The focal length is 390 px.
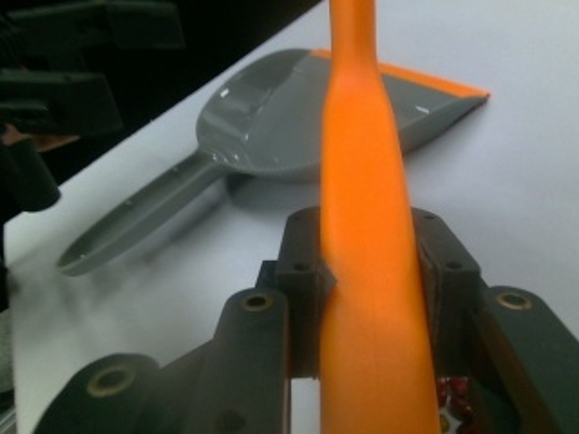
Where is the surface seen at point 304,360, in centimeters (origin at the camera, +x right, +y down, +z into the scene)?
(0.3, 2.9, 7.8)

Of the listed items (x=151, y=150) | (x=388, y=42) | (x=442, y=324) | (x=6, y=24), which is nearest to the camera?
(x=442, y=324)

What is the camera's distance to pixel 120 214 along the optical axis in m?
0.24

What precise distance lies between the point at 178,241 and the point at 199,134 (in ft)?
0.23

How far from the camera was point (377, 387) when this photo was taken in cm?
6.7

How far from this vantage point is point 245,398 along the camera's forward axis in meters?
0.05

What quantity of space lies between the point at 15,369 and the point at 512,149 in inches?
12.09

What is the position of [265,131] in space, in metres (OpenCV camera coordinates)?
(-0.018, -0.065, 0.301)

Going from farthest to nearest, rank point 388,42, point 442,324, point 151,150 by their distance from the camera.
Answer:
point 151,150, point 388,42, point 442,324

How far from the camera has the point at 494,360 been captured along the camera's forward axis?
0.192 feet

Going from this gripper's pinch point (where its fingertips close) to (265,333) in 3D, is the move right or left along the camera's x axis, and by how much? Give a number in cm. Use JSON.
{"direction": "left", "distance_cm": 2.3}

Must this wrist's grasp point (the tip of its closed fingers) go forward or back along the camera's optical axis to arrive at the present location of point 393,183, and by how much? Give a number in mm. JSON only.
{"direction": "back", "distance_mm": 26}

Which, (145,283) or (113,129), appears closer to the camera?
(113,129)

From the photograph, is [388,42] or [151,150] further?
[151,150]

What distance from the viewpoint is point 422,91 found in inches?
9.79

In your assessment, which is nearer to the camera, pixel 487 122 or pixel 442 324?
pixel 442 324

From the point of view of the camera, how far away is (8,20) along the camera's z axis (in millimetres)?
208

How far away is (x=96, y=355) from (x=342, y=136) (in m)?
0.20

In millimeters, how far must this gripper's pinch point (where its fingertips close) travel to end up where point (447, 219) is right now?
94

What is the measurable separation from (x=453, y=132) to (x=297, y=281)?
0.18 meters

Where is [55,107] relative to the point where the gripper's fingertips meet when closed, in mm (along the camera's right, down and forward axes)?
(-104, -46, 40)

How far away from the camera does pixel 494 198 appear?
182mm

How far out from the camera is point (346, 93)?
0.09 meters

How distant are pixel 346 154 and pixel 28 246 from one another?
0.34 metres

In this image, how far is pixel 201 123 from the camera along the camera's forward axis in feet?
0.90

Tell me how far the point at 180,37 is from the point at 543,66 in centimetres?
21.6

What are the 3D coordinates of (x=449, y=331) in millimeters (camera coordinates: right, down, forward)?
(31, 22, 73)
